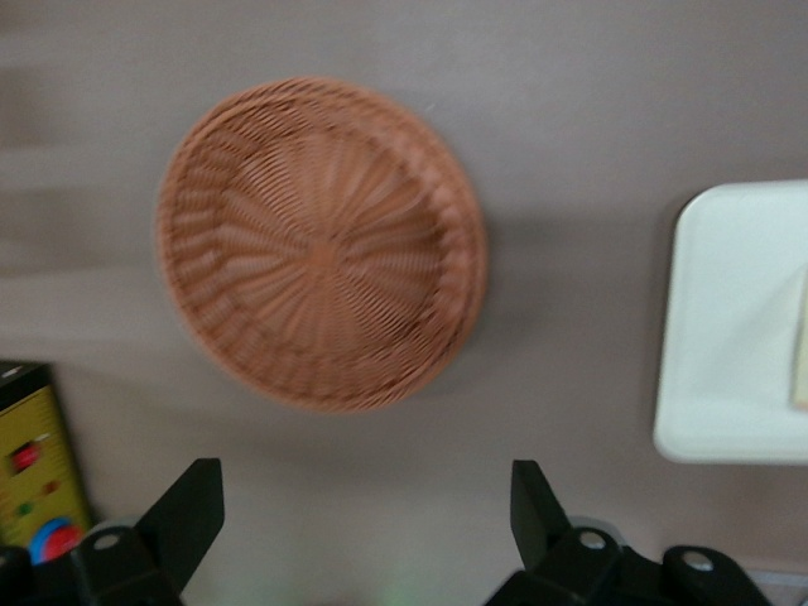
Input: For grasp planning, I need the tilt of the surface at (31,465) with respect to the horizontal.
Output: About 87°
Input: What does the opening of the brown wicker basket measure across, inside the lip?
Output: About 0.27 metres
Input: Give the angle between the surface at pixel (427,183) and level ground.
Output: About 44°
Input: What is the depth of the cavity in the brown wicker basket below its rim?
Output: About 0.05 metres
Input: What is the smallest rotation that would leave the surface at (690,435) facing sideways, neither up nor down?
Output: About 82°
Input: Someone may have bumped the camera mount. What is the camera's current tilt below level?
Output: About 69°
